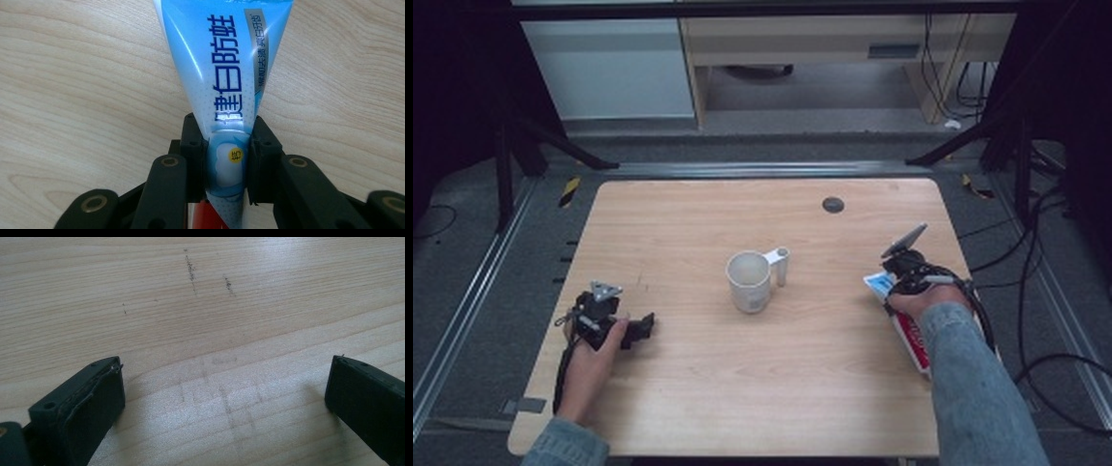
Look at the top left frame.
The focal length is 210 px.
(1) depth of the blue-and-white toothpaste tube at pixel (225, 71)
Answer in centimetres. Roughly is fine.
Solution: 8 cm
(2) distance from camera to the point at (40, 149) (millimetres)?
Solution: 145 mm
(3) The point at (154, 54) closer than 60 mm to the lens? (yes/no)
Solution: no
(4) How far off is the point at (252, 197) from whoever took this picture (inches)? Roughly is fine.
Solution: 3 in
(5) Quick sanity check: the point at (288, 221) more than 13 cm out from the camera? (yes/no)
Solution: no
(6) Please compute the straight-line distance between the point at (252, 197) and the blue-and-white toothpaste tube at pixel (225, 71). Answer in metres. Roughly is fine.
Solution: 0.05 m
